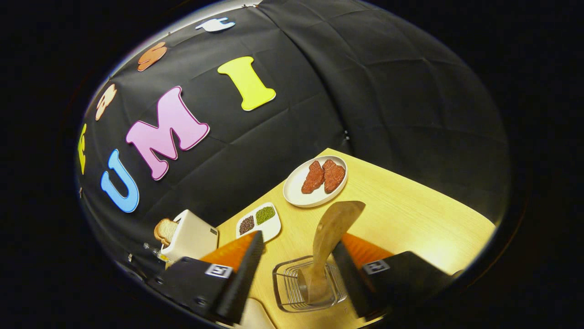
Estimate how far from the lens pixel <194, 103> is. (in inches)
approximately 17.4 inches
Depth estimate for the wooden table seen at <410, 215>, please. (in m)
approximately 0.198 metres
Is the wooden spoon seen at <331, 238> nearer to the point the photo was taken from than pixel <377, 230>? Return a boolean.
true
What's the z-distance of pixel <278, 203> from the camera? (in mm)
approximately 440 millimetres
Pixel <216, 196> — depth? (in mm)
approximately 569 millimetres
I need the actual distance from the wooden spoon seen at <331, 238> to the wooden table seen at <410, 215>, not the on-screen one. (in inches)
approximately 8.8 inches
